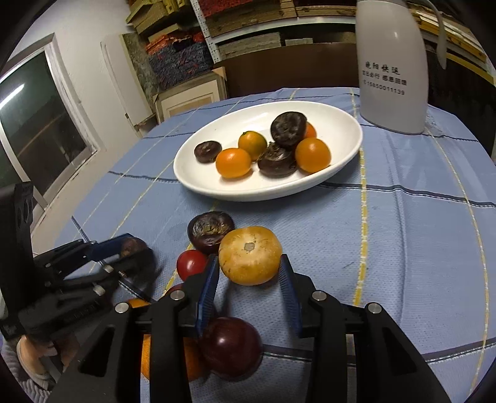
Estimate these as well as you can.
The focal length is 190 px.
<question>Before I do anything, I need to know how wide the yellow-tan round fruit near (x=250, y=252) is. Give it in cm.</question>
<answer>I'd say 3.9 cm.</answer>
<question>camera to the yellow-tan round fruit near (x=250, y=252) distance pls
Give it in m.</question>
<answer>Around 0.113 m.</answer>
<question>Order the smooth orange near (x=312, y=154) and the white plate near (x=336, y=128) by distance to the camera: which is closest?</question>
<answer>The smooth orange.</answer>
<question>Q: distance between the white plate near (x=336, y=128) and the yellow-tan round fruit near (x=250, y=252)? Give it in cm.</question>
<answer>That's roughly 22.3 cm.</answer>
